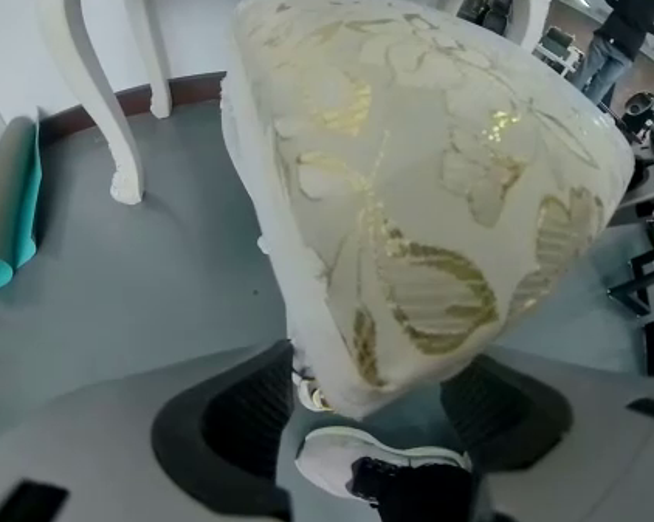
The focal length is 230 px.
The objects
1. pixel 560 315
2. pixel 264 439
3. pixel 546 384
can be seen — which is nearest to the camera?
pixel 546 384

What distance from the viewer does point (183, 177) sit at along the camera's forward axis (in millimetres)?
559

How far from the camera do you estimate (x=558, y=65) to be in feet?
6.53

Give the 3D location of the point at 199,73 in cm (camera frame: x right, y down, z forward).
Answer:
(-46.3, -61.2, 61.9)

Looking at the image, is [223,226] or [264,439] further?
[223,226]

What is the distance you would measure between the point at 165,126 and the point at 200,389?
913mm

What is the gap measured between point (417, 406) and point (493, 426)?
41.7cm

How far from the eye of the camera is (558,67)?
2.01 meters

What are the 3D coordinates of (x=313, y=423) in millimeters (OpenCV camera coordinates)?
(-29, 270, 359)

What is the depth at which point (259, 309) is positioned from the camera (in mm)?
437

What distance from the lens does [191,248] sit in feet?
1.57

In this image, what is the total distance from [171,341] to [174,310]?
5.8cm

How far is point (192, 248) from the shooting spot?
47.9 centimetres

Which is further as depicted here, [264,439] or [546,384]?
[264,439]

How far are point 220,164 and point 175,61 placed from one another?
1.447ft

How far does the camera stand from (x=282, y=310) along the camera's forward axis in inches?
17.29

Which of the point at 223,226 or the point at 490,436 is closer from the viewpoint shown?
the point at 490,436

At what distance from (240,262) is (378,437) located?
409mm

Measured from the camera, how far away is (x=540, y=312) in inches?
18.80

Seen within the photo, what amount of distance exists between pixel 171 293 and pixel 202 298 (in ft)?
0.23

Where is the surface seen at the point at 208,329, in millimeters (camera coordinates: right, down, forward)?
(-216, 125, 413)

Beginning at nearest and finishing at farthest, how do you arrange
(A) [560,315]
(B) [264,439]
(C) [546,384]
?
(C) [546,384], (B) [264,439], (A) [560,315]

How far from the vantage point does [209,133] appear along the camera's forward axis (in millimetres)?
634
